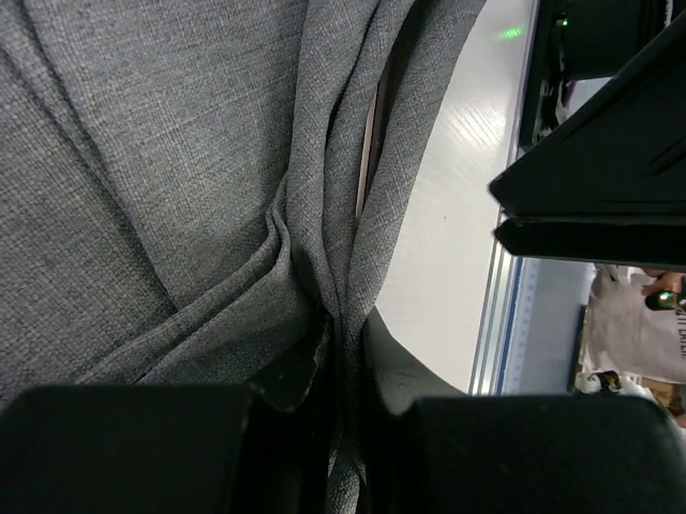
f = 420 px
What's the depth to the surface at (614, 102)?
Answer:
106 mm
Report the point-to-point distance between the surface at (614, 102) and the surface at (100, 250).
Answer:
128 mm
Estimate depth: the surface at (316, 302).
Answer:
132 mm
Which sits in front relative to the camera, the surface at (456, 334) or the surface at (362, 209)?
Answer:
the surface at (362, 209)
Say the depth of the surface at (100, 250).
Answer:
90 mm
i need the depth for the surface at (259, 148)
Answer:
122 mm
